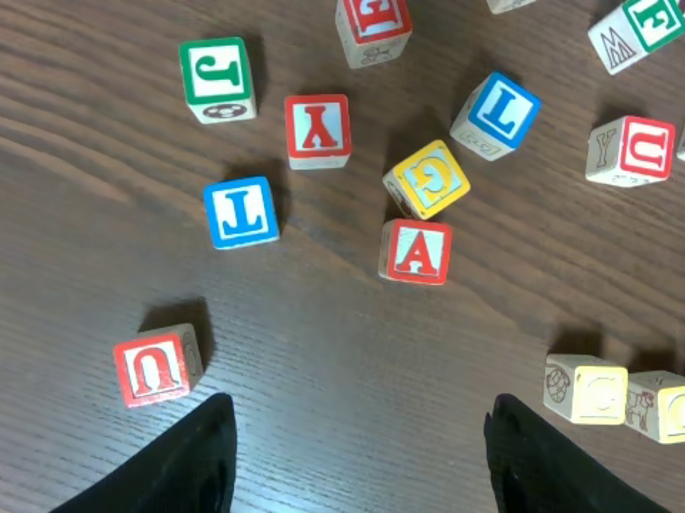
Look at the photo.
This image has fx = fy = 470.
Q1. What is the distance between the camera and the blue cube at pixel (241, 211)? Answer in centimetres. Format: JSON
A1. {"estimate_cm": 21.8}

Q2. How far back from the lens is the point at (381, 110)? Answer in centimetres. Format: JSON
A2. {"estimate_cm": 25.5}

Q3. Given the point at (575, 488) and the point at (393, 334), return the one farther from the camera. Format: JSON
A3. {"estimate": "point at (393, 334)"}

Q4. Find the distance between the point at (681, 30) and the camera. Answer in centimetres. Format: JSON
A4. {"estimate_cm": 23.8}

Q5. In this photo, does the point at (243, 462) lie less than 40 centimetres from the point the shot was taken from? Format: JSON
A5. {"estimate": true}

Q6. What's the camera's distance to the point at (655, 388)? Answer in centimetres. Format: JSON
A6. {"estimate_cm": 24.0}

Q7. Using depth, how far is the blue cube at pixel (241, 211) from the point at (575, 488)? Answer in centimetres. Format: JSON
A7. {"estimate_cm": 18.5}

